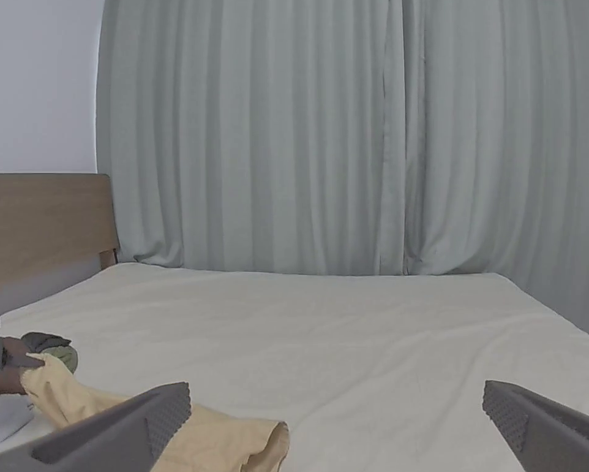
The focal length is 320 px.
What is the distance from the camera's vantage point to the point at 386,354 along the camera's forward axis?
75.1cm

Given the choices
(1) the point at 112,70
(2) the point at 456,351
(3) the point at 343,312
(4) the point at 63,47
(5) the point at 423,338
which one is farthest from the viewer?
(1) the point at 112,70

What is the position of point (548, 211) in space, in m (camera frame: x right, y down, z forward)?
(1.214, -0.111, 1.227)

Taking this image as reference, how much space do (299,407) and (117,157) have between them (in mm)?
1498

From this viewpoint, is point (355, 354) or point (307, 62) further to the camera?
point (307, 62)

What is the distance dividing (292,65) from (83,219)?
1225 mm

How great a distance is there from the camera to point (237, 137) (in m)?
1.461

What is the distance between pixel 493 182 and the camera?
1.241 meters

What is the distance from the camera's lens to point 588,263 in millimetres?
1192

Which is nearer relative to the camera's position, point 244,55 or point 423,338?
point 423,338

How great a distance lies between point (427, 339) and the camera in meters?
0.807

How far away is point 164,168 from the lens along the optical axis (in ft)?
5.059

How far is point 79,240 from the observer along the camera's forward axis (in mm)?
1373

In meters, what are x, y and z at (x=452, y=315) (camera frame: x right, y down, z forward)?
(0.510, 0.265, 0.938)

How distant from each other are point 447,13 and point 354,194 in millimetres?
959

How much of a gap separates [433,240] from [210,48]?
1.421 m

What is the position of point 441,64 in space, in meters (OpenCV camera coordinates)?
(0.646, -0.774, 1.211)

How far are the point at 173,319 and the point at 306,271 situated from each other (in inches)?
28.23

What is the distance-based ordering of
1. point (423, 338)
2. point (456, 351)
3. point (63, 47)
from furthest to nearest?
1. point (63, 47)
2. point (423, 338)
3. point (456, 351)

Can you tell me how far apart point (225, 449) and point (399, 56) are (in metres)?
1.467

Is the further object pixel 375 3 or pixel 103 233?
pixel 103 233

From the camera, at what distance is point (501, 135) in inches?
47.27

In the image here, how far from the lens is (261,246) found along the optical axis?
1556 mm
